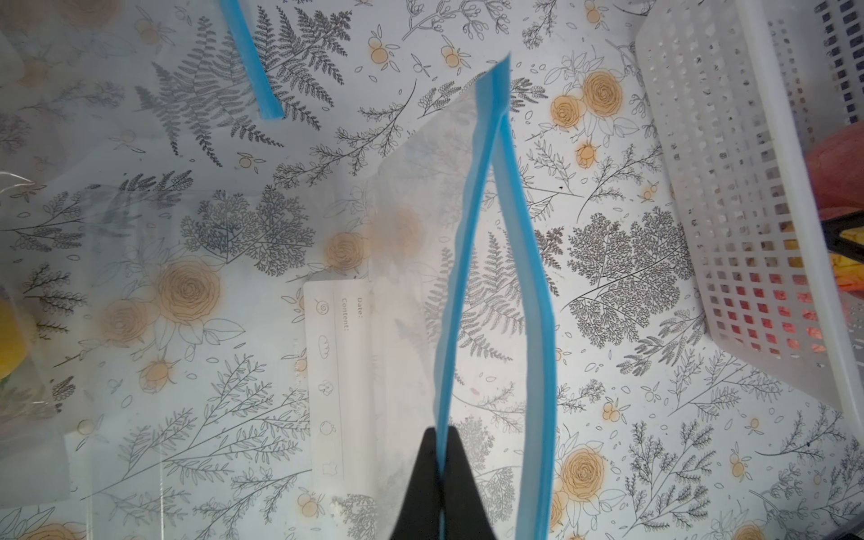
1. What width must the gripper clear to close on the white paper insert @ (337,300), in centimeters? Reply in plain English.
To fit around the white paper insert @ (337,300), the fingers should spread 4.5 centimeters.
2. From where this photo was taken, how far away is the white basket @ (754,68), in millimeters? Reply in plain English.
In this image, the depth of the white basket @ (754,68) is roughly 172 millimeters.
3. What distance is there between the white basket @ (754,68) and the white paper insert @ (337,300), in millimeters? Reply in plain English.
In the real scene, the white basket @ (754,68) and the white paper insert @ (337,300) are separated by 287 millimeters, point to point.
